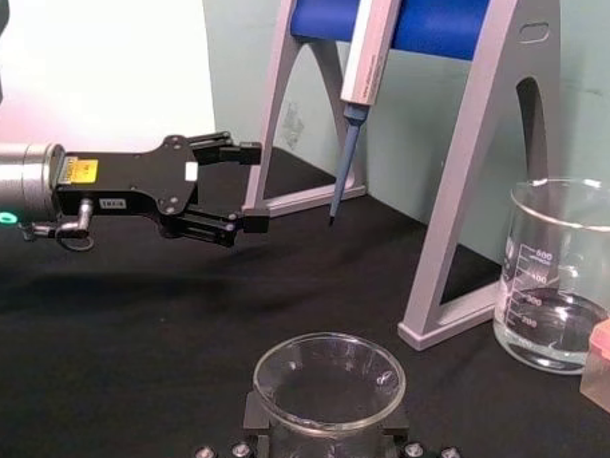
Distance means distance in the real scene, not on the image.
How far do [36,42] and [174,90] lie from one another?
257 mm

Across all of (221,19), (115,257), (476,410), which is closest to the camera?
(476,410)

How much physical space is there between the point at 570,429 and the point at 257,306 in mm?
251

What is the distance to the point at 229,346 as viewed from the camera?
1.329 feet

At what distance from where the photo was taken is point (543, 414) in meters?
0.34

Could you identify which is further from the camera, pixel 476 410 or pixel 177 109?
pixel 177 109

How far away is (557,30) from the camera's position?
350 mm

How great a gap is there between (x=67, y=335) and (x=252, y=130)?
61.7 cm

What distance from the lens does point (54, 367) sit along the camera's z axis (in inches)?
15.17

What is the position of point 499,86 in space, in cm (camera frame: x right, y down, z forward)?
(12.5, -9.2, 34.2)

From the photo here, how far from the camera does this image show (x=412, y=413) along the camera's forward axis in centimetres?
34.0

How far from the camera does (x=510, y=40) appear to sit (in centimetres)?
33.2

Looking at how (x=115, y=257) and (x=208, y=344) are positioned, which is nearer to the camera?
(x=208, y=344)

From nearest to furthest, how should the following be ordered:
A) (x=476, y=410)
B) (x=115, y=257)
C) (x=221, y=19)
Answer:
(x=476, y=410), (x=115, y=257), (x=221, y=19)

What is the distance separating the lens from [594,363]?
0.34m

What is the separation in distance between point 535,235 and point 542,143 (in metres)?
0.09

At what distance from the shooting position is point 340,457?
13.9cm

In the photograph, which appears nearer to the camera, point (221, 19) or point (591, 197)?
point (591, 197)

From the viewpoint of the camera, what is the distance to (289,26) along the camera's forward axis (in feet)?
1.80

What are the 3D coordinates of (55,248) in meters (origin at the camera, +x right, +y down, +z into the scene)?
(-0.268, 0.021, 0.560)

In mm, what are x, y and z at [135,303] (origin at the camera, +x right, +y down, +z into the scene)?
(-149, 66, 460)

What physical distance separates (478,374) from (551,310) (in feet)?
0.22

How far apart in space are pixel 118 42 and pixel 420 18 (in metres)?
0.76
